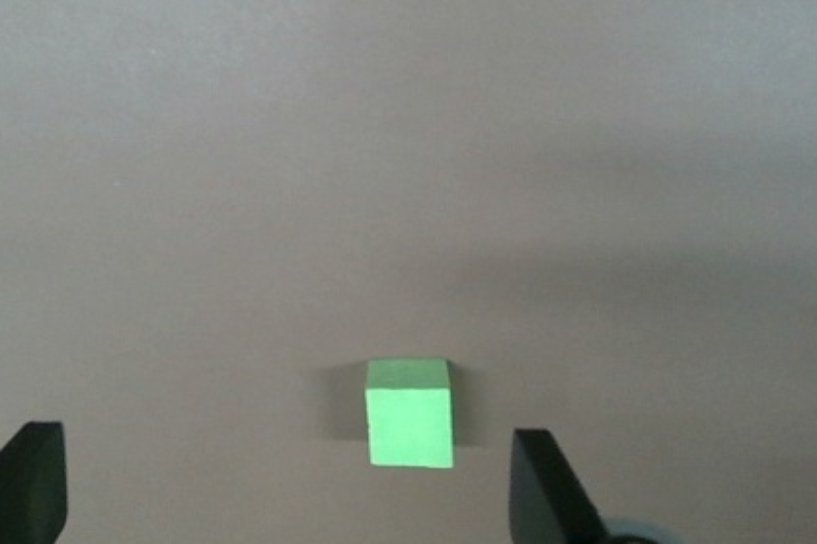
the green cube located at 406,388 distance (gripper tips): 0.39 metres
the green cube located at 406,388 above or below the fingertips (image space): above
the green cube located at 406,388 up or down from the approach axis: down
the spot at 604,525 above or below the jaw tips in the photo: below
